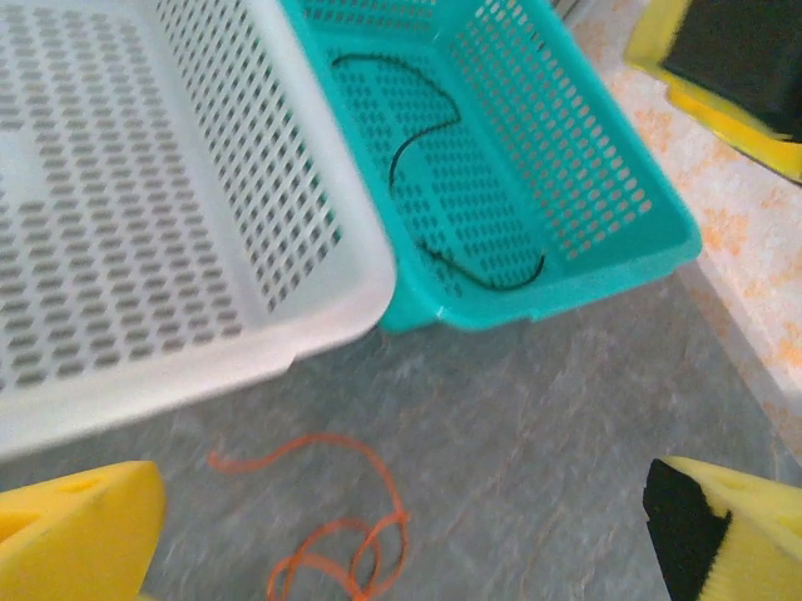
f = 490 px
Hey, if someone wanted to slide the teal basket located at (528, 207) so it lines up with the gripper, would they push it right or left in the photo?
Left.

Which way along the image's horizontal axis does the white basket located at (193, 243) need to go to meet the teal basket located at (528, 207)? Reply with left or right.
Right.

To end up at the white basket located at (193, 243), does the teal basket located at (528, 207) have to move farther from the camera or closer to it?
Closer.

